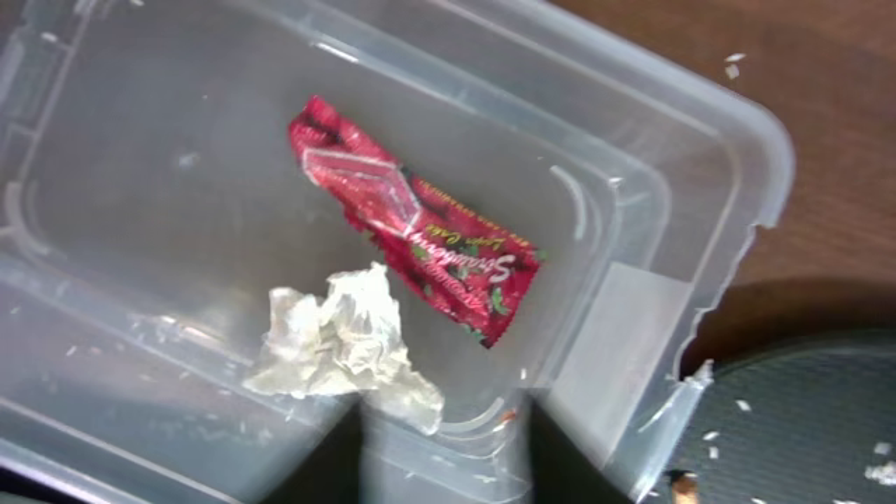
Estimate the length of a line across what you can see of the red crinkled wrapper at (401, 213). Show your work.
Physical span ≈ 13.5 cm
Edge pixels: (289, 127), (518, 303)
Apparent span = √((518 − 289)² + (303 − 127)²) = 289 px
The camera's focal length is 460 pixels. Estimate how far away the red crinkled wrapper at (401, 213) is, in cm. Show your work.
Depth = focal length × physical span ÷ apparent span = 460 × 13.5 ÷ 289 = 21.5 cm
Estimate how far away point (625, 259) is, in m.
0.23
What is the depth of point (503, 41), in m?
0.23
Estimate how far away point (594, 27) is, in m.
0.23
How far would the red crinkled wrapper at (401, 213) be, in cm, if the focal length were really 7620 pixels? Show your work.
Depth = focal length × physical span ÷ apparent span = 7620 × 13.5 ÷ 289 = 356.0 cm
